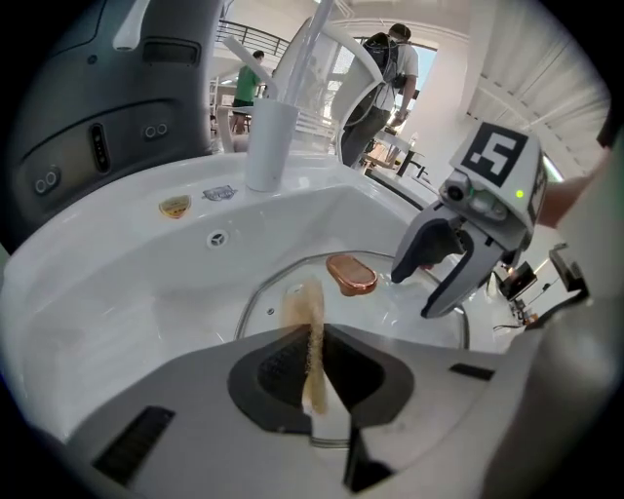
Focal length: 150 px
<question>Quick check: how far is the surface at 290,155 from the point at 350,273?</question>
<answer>~255 mm</answer>
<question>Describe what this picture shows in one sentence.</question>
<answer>A fisheye view from a gripper shows its jaws holding a pale, elongated item over a white basin containing a clear dish with a reddish-brown piece in it, while another gripper reaches in from the right and people stand in the background.</answer>
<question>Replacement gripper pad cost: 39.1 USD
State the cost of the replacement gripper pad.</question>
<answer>39.1 USD</answer>
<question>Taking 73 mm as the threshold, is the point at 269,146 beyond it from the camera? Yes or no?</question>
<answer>yes</answer>
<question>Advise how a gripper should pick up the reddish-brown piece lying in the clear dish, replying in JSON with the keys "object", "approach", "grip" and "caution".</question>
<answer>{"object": "reddish-brown piece in the clear dish", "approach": "come down from above with the jaws open on either side of it", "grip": "close gently on its opposite sides", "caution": "avoid knocking the rim of the dish or bumping the other gripper"}</answer>
